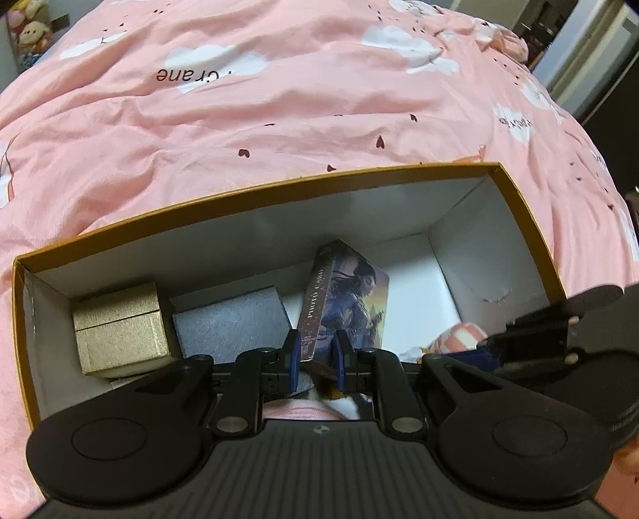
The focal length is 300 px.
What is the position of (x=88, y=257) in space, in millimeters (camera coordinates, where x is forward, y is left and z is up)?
(106, 106, 5)

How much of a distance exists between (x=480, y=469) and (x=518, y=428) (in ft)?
0.055

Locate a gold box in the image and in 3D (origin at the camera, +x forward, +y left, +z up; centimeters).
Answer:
(119, 331), at (13.4, 11.1, -3.5)

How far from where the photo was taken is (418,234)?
0.898 ft

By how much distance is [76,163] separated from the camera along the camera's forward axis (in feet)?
0.615

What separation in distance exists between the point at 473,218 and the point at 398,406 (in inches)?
7.81

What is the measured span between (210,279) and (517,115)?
0.675m

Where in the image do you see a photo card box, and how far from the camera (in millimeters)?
[352,291], 193 millimeters

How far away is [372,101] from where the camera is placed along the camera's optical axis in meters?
0.326

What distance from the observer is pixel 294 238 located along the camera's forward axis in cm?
18.6

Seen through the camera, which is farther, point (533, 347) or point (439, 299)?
point (439, 299)

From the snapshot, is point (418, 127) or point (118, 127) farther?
point (418, 127)

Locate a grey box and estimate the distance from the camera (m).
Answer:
(231, 319), 0.180 m

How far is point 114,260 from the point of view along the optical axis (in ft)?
0.392

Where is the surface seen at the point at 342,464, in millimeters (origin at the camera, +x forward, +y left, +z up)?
(49, -4, -39)

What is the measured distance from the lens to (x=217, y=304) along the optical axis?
183mm

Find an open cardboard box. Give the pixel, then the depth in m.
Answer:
[279, 187], 0.125 m

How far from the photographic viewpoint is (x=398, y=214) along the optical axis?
20.9 centimetres

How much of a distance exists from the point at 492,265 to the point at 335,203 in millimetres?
145

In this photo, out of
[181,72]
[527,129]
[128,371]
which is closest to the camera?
[128,371]

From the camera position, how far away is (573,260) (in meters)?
0.251
